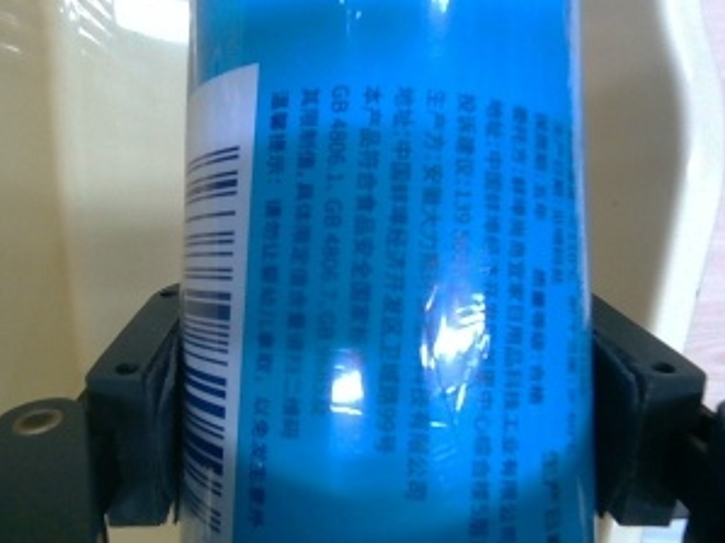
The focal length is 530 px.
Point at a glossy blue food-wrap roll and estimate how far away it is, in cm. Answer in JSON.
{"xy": [389, 452], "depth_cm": 5.8}
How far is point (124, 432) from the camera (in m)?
0.069
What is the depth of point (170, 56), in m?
0.217
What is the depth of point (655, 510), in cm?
7.2
